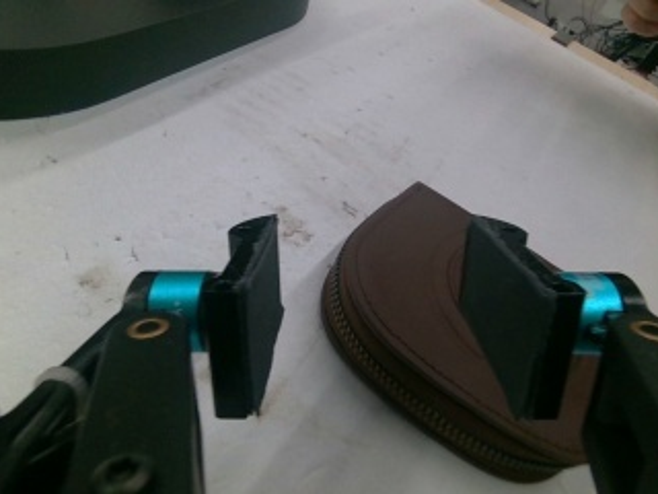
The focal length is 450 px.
Prompt: Given 3.7 inches, is the pouch at (412, 309) nearer the camera than that?
Response: Nope.

Prompt: What's nearer the camera in this picture, the point at (130, 320) or the point at (430, 406)? Answer in a sentence.
Response: The closer one is the point at (130, 320).

Prompt: depth of the point at (624, 110)
[inches] Tell me briefly.
Response: Roughly 15.2 inches.

